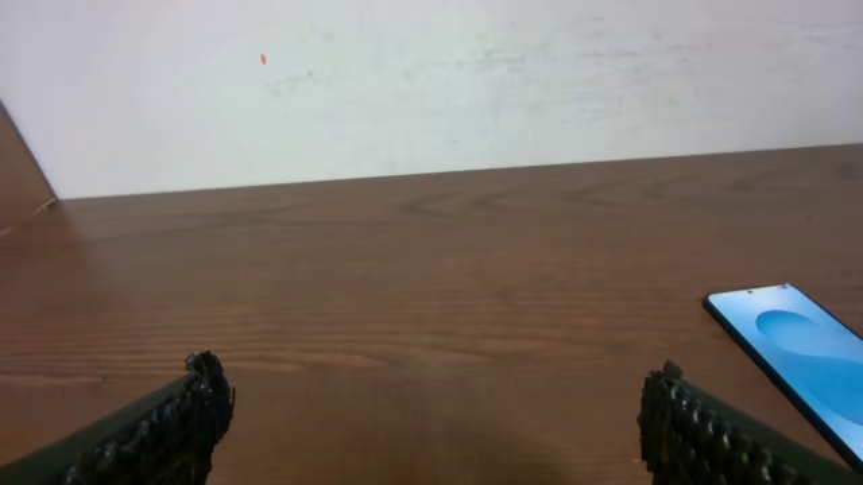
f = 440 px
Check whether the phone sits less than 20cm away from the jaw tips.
No
